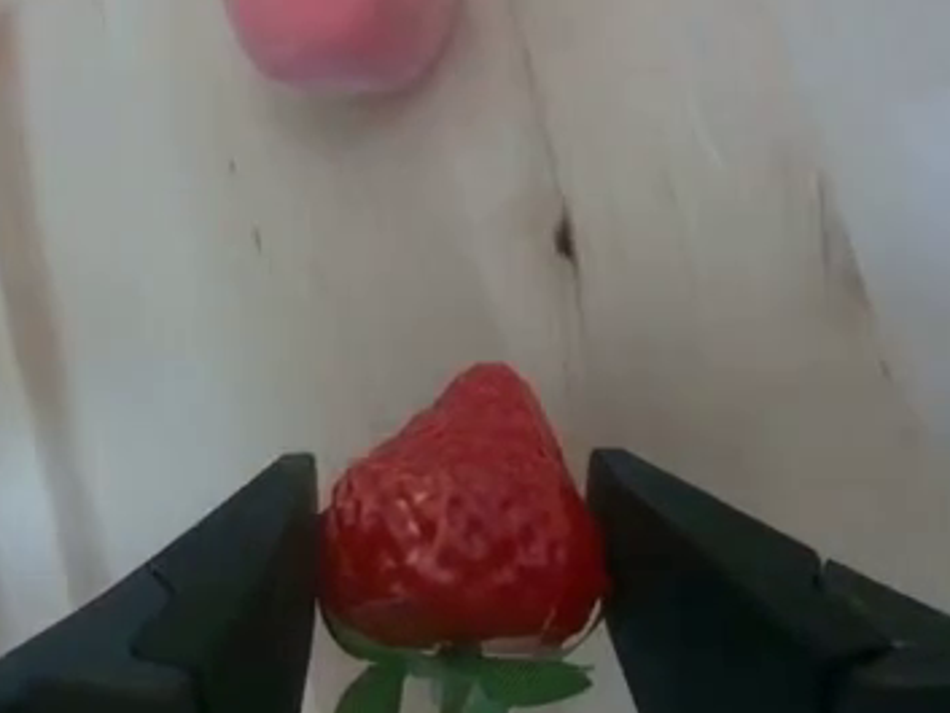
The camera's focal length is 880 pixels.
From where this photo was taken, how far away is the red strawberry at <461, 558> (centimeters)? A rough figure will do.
9
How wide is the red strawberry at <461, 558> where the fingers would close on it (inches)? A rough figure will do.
1
